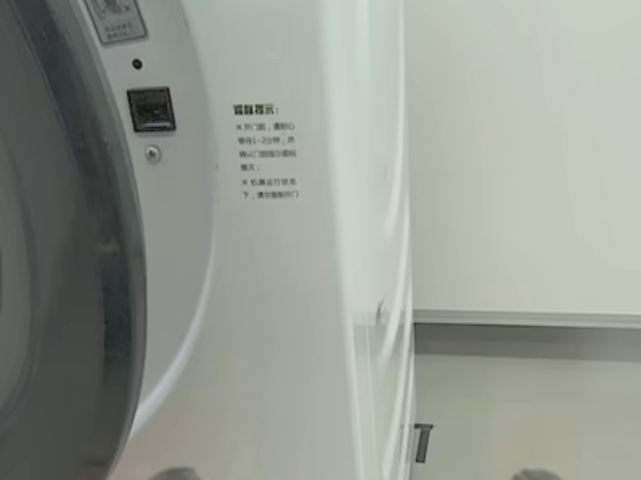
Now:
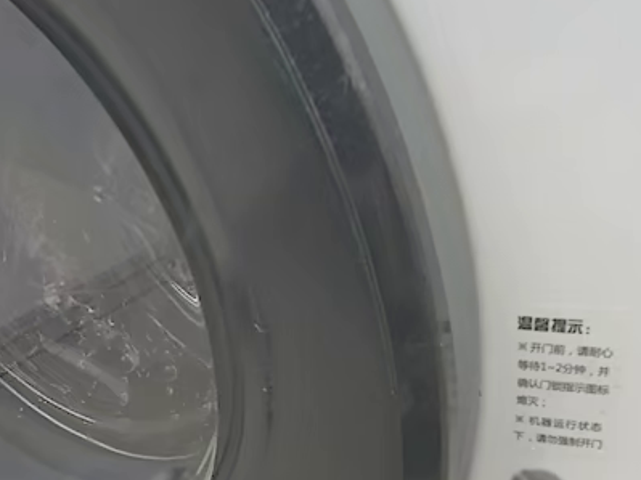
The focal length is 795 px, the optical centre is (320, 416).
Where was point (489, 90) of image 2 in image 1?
out of view
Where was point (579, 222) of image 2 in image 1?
[260, 33]
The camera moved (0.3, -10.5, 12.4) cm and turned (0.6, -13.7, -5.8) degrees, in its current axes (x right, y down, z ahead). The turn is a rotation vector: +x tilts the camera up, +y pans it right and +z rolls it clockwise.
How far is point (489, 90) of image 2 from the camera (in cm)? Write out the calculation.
Same point in image 1: out of view, so can't triangulate
Estimated depth ≈ 20.0 cm
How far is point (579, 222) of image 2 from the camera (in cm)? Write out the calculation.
Same point in image 1: (260, 33)
Lens distortion: small
Corrected for the turn = (260, 33) rotated by (-0.6, 13.7, 5.8) degrees = (490, 43)
Disparity in y = 43 - 222 = -179 px
Pixels from centre = 43 - 416 = -373 px
Depth = (focal length · move down - pixels from centre · move ahead) / disparity = (795 · (-10.5) - (-373) · 12.4) / (-179) = (-8347.5 - (-4625.2)) / (-179) = -3722.3 / (-179) = 20.8 cm
